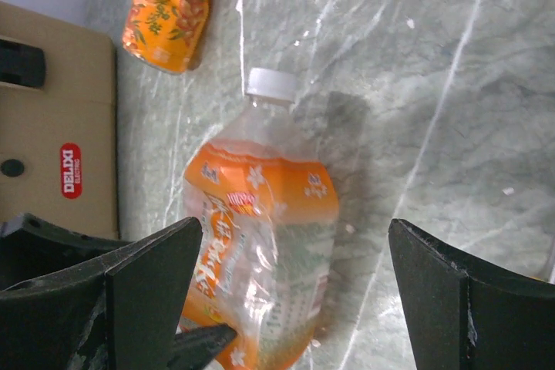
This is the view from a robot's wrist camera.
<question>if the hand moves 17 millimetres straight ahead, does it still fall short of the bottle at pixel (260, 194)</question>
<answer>Yes</answer>
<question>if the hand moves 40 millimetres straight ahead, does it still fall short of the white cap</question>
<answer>Yes</answer>
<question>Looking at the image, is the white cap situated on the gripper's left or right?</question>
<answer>Left</answer>
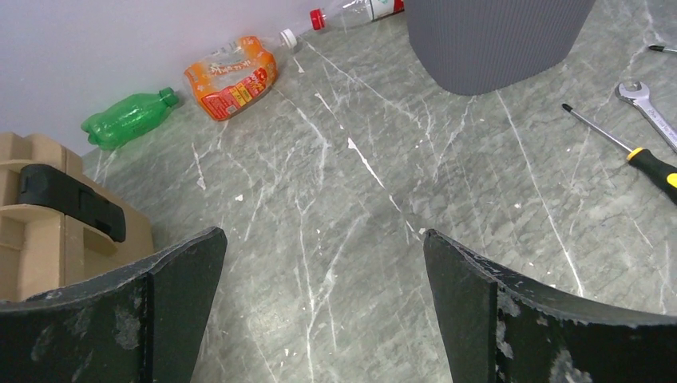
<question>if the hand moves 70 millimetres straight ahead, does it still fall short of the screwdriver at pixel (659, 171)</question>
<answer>Yes</answer>
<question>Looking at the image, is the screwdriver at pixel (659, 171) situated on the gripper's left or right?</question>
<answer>Right</answer>
